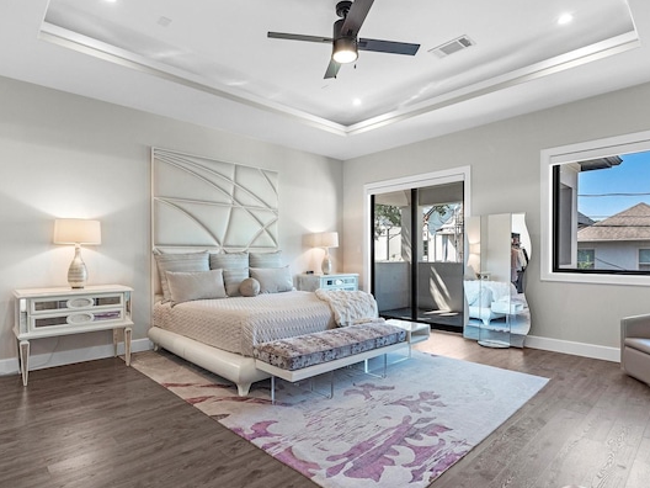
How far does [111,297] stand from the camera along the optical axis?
3941 mm

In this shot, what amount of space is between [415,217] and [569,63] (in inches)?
121

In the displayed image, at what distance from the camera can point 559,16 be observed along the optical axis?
133 inches

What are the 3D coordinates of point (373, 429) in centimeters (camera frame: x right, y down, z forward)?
(32, 123, 260)

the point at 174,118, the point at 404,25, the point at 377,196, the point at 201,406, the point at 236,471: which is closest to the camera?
the point at 236,471

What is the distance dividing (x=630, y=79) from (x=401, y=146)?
294cm

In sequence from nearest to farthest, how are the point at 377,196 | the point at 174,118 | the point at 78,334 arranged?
the point at 78,334 → the point at 174,118 → the point at 377,196

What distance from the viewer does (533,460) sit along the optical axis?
2.26m

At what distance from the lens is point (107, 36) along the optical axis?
3.54 metres

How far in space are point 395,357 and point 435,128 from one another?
319 centimetres

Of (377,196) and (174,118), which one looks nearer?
(174,118)

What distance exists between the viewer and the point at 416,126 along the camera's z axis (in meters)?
5.42

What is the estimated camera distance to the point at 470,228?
540cm

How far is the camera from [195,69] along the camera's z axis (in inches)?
165

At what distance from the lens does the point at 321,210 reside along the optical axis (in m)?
6.91

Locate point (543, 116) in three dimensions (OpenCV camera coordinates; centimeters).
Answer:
(263, -154, 488)

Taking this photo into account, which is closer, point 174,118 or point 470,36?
point 470,36

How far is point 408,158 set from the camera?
631cm

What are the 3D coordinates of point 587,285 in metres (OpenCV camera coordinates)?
(2.98, 0.47, 4.57)

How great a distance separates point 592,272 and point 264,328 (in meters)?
3.78

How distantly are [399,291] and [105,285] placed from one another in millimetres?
4474

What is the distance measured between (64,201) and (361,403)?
12.1 ft

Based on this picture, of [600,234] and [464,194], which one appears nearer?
[600,234]
